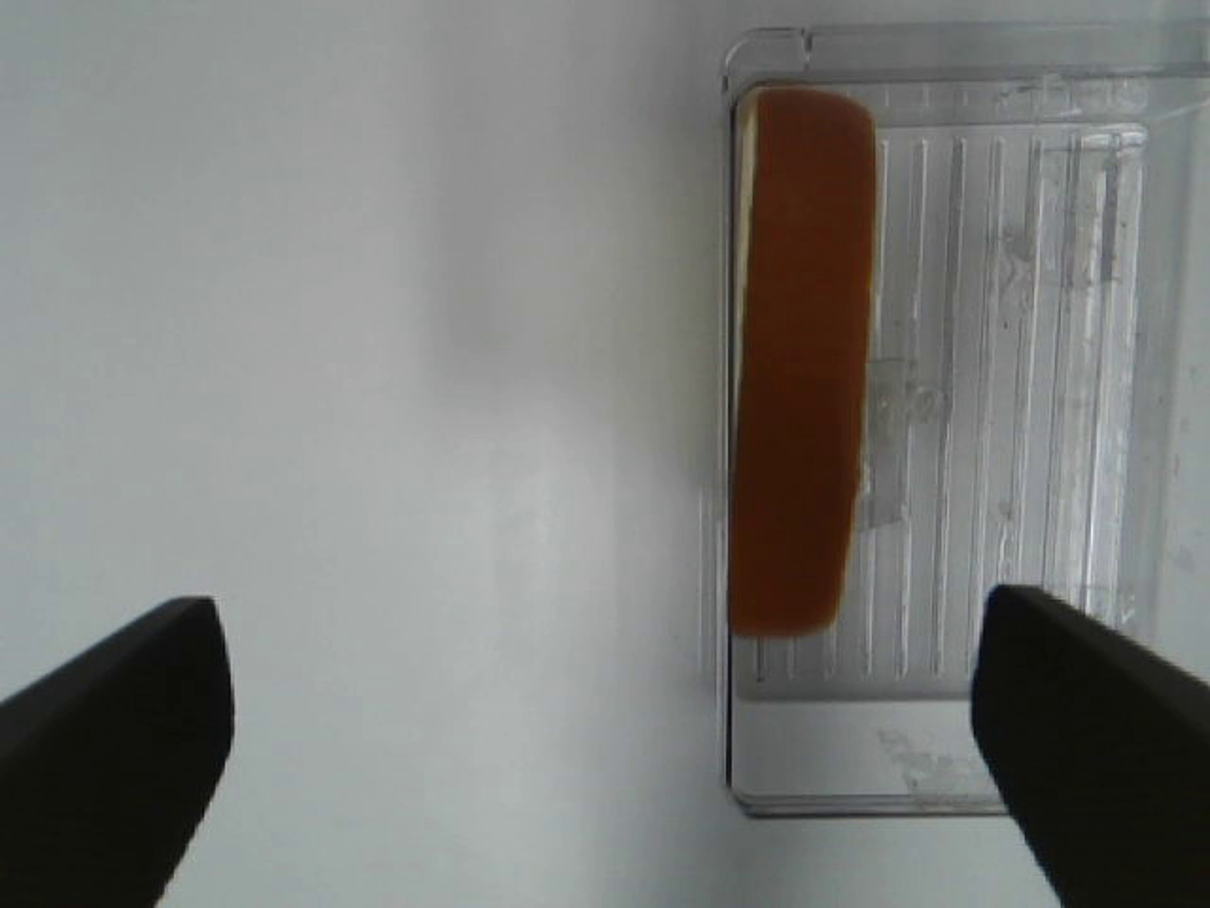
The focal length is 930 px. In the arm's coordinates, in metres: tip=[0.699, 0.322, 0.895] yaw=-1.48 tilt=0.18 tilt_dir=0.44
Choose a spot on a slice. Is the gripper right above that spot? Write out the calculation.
Slice: pixel (804, 244)
Spot straight below the gripper: (625, 410)
Gap right in the image ≈ 0.041 m
Gap up in the image ≈ 0.052 m
Image right, in the arm's axes = (cos(yaw), sin(yaw)) = (cos(-1.48), sin(-1.48)) = (0.091, -0.996)
Image up, in the arm's axes = (-sin(yaw), cos(yaw)) = (0.996, 0.091)
Move = gap right · image right + gap up · image up = 0.041 · (0.091, -0.996) + 0.052 · (0.996, 0.091) = (0.056, -0.036) m
Target = tip + move = (0.699, 0.322) + (0.056, -0.036) = (0.755, 0.286) m
Length of the move = √(0.056² + (-0.036)²) = 0.067 m
Lined up (within 0.02 m)? 0.067 ≥ 0.02, so no
